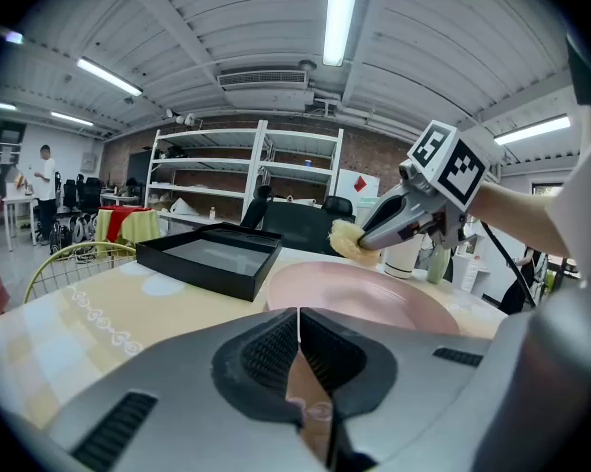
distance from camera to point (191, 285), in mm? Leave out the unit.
182
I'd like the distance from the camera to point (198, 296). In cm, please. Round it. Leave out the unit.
17
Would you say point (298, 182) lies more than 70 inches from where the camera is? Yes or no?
Yes.
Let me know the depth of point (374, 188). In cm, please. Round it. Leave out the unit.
166
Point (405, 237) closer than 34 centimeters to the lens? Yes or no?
Yes.
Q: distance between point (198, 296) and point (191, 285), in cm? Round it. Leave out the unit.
3
